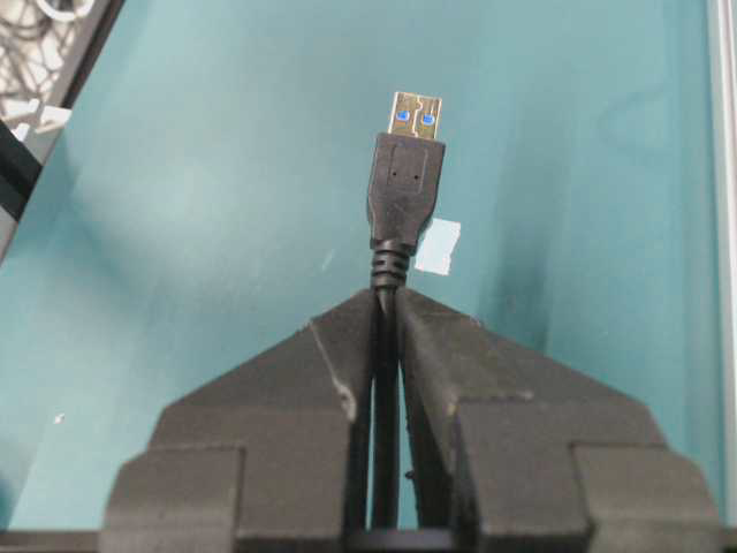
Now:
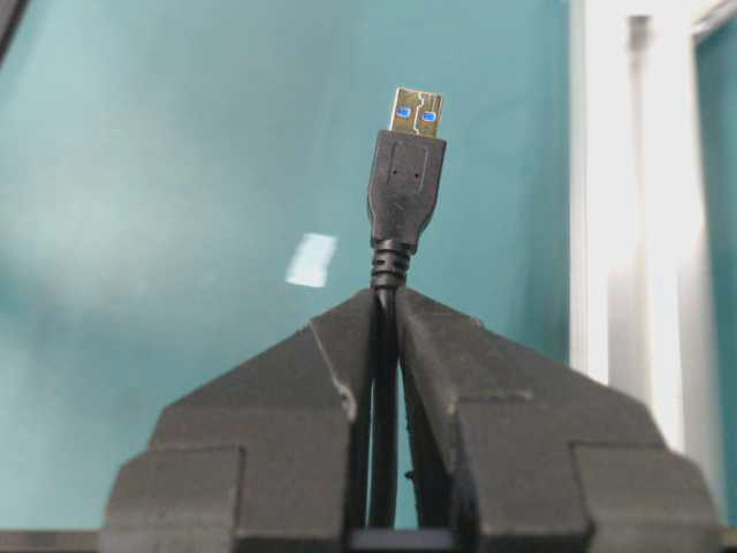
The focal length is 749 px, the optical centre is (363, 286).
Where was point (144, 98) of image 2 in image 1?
[259, 73]
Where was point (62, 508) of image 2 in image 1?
hidden
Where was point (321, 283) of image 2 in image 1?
[446, 271]
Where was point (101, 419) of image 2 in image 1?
hidden
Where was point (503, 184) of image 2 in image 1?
[641, 176]
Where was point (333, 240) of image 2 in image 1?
[459, 227]
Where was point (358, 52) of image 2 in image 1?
[484, 34]
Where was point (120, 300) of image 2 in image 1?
[234, 280]
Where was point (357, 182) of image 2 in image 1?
[484, 168]
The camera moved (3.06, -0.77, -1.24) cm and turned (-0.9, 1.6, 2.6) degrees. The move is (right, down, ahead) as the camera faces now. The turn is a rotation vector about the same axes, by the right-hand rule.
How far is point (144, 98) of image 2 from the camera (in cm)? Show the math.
In image 1: (259, 73)
Lens distortion: small
With the camera's turn undone = (259, 73) rotated by (0.9, -1.6, -2.6) degrees = (227, 65)
Disparity in x = 227 - 144 = 83 px
Pixels from centre = 227 - 363 = -136 px
Depth = (focal length * move right - pixels from centre * move ahead) / disparity = (749 * 3.06 - (-136) * (-1.24)) / 83 = (2291.94 - 168.64) / 83 = 2123.3 / 83 = 25.6 cm
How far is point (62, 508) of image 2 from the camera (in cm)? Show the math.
In image 1: hidden, so can't triangulate
Depth ~ 20.8 cm
